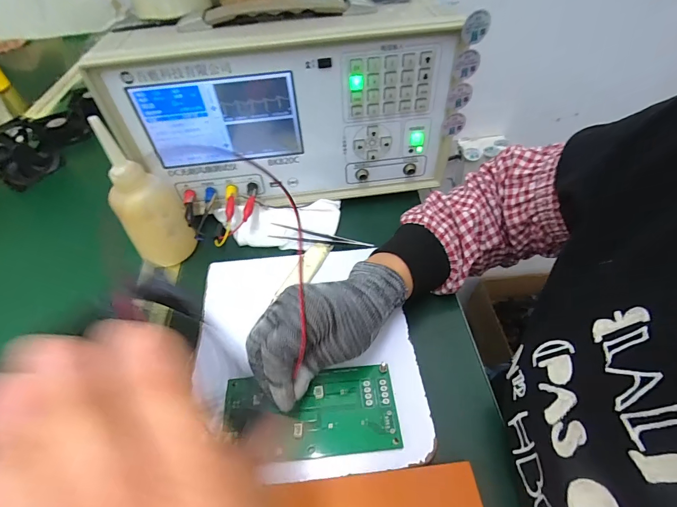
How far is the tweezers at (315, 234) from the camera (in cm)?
40.9
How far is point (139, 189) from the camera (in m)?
0.34
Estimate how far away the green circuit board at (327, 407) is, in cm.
27.7
